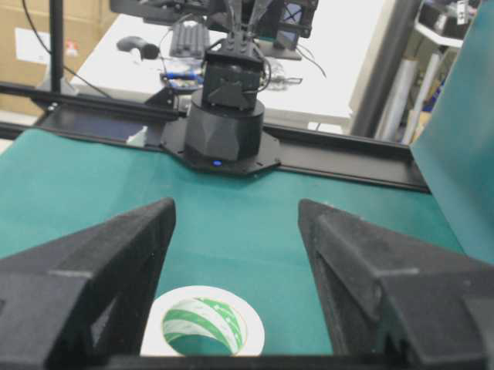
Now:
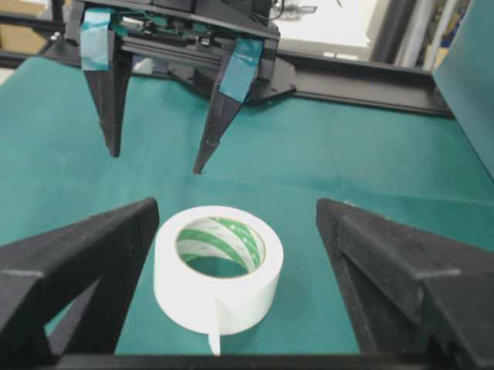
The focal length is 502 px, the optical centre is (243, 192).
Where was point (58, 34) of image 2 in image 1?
[55, 104]
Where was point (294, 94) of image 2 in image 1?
[279, 168]
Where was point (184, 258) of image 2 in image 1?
[170, 337]
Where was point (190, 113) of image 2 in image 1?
[179, 187]
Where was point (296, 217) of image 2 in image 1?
[277, 294]
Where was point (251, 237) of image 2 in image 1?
[234, 318]
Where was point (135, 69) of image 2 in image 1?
[128, 142]
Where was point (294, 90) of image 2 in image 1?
[279, 164]
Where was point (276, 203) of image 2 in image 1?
[259, 279]
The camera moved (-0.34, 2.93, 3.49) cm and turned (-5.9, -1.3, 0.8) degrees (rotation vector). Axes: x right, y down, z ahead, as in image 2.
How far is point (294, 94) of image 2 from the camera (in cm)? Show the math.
In image 1: (279, 168)
Lens distortion: small
With the camera's turn undone = (279, 168) rotated by (5.9, 1.3, -0.8) degrees = (290, 115)
Shift in y = 115 - 94 = 21 px
Pixels from centre = 115 - 192 = -77 px
Depth = (focal length × move down - pixels from centre × move ahead) / shift = (502 × 2.93 - (-77) × 3.49) / 21 = (1470.86 - (-268.73)) / 21 = 1739.59 / 21 = 82.8 cm
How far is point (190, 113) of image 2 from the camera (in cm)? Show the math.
In image 1: (179, 187)
Lens distortion: small
With the camera's turn undone = (179, 187) rotated by (5.9, 1.3, -0.8) degrees = (190, 136)
Shift in y = 136 - 113 = 23 px
Pixels from centre = 136 - 192 = -56 px
Depth = (focal length × move down - pixels from centre × move ahead) / shift = (502 × 2.93 - (-56) × 3.49) / 23 = (1470.86 - (-195.44)) / 23 = 1666.3 / 23 = 72.4 cm
